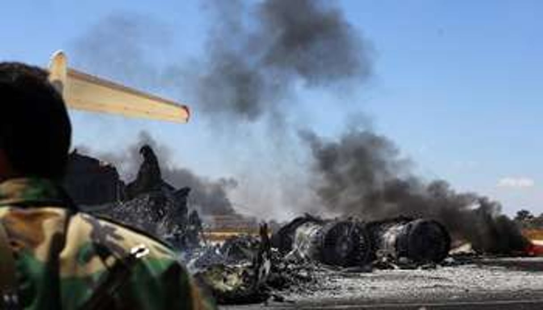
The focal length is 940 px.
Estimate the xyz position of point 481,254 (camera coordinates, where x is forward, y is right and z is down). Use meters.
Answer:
(39.09, 8.71, 4.13)

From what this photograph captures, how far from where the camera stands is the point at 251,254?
24.8 metres

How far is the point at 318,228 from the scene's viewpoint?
31469 mm

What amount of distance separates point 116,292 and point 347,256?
2813 centimetres

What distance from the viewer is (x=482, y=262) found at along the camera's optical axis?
32250 mm

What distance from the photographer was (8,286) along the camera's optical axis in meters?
1.78

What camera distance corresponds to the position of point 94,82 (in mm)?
12680

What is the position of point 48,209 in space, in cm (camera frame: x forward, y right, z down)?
(191, -45, 11)

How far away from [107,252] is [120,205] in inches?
793

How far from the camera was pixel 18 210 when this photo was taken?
1.89 m

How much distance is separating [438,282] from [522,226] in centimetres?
2991

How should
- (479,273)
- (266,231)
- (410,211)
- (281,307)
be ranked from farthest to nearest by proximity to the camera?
(410,211), (479,273), (266,231), (281,307)

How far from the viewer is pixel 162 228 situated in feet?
73.7

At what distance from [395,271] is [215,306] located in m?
25.6

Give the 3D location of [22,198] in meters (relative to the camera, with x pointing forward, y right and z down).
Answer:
(1.91, -0.51, 0.09)

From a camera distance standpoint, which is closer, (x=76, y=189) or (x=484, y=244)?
(x=76, y=189)

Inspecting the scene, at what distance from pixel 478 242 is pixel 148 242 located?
40.1 metres

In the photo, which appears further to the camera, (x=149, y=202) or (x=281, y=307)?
(x=149, y=202)

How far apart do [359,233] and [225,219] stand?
3567 cm

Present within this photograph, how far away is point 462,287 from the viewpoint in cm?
2000

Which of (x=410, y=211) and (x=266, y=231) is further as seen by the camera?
(x=410, y=211)

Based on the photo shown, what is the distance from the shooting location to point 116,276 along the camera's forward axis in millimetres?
1823

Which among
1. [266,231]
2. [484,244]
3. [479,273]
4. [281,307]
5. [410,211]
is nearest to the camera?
[281,307]
